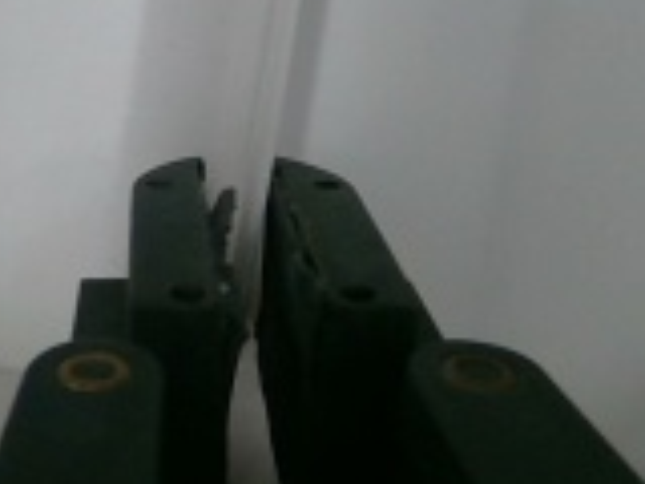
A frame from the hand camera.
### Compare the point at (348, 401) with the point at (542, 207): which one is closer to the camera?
point at (348, 401)

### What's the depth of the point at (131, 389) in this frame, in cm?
7.0

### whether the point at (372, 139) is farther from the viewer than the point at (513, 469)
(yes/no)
yes

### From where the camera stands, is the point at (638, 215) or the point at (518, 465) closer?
point at (518, 465)

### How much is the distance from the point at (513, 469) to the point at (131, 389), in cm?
2.9

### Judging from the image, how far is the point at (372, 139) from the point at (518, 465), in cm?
10.5

